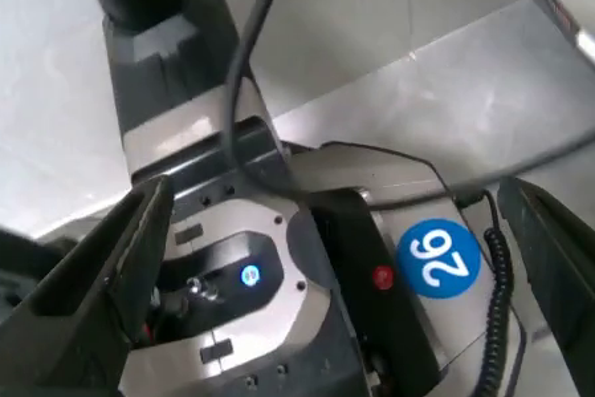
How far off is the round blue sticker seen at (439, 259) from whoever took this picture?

511 mm

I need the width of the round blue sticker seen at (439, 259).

96 mm

